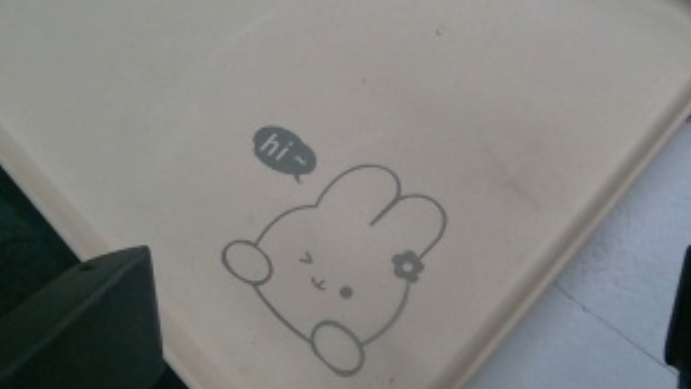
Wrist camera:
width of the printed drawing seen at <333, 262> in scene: 7 cm
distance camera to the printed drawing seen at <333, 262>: 19 cm
